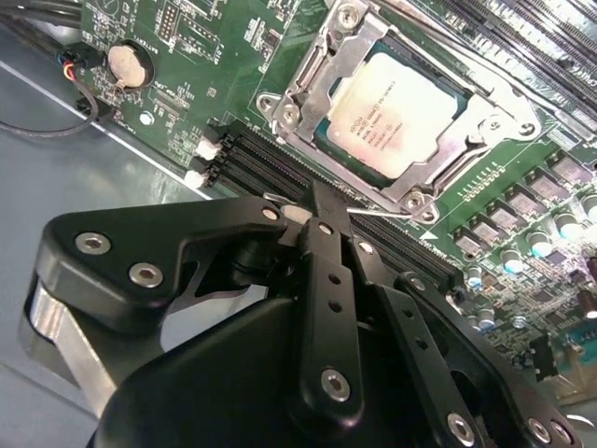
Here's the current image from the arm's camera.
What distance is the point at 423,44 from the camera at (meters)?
0.136 meters or so.
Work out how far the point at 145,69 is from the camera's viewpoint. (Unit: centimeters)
Depth: 17.5 centimeters.
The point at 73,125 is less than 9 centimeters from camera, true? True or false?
false
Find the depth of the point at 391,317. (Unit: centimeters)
Roughly 9.2 centimeters from the viewpoint.
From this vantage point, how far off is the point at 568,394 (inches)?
I'd estimate 7.5 inches.
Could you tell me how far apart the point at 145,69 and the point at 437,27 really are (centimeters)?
Looks like 13.1 centimeters.
